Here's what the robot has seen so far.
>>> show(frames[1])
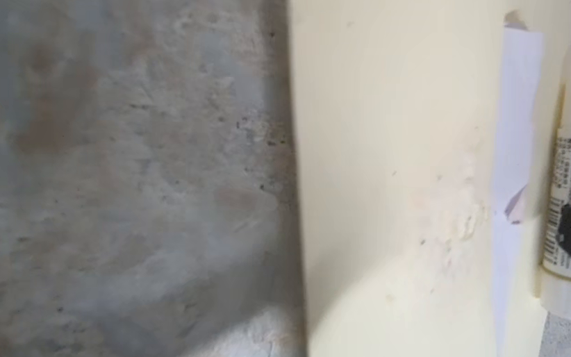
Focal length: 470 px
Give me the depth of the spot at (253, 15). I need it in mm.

In this image, the depth of the spot at (253, 15) is roughly 98 mm.

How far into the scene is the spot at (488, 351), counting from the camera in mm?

The range from the camera to the spot at (488, 351) is 174 mm.

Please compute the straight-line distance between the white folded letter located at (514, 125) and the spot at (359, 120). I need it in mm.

The white folded letter located at (514, 125) and the spot at (359, 120) sit about 80 mm from each other.

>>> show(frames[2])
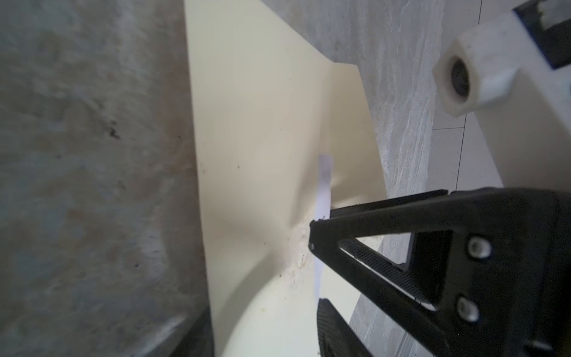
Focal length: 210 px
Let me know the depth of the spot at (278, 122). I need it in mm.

In this image, the depth of the spot at (278, 122) is roughly 103 mm.

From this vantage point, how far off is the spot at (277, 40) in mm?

The camera sees the spot at (277, 40) at a depth of 101 mm.

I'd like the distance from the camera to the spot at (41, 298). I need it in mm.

The range from the camera to the spot at (41, 298) is 50 mm.

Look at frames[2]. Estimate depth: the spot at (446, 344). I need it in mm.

The spot at (446, 344) is at a depth of 77 mm.

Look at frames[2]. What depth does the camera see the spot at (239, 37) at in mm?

From where the picture was taken, the spot at (239, 37) is about 82 mm away.

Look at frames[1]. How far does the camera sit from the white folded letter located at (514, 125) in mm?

Looking through the camera, the white folded letter located at (514, 125) is about 162 mm away.

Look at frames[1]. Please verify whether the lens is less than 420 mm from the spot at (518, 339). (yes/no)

Yes

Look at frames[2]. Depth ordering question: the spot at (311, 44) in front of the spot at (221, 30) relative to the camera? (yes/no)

No

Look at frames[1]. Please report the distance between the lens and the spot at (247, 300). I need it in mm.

The camera sees the spot at (247, 300) at a depth of 108 mm.

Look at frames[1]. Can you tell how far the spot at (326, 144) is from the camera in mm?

The spot at (326, 144) lies at roughly 112 mm from the camera.

